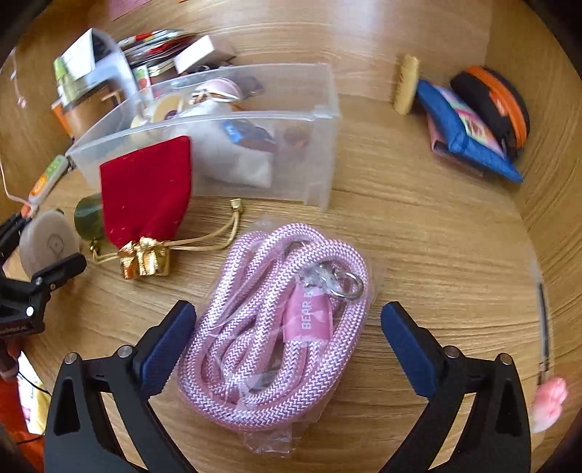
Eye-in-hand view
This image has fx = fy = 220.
[request] I need the depth offset of the spot at (378, 131) relative to the spot at (252, 387), please. [meters] Tell me briefly.
[reply] by 0.158 m
[request] Tell me how far into the scene the spot at (280, 153) sits, measured from the camera. [meters] Tell me briefly.
[reply] Approximately 0.129 m.
[request] how far the blue pouch @ (466, 135) from the spot at (378, 131)
[meters] Tell me briefly.
[reply] About 0.113 m.
[request] Okay, the spot at (393, 343) versus the blue pouch @ (466, 135): which one's closer to the camera? Tell me briefly.
[reply] The spot at (393, 343), it seems.
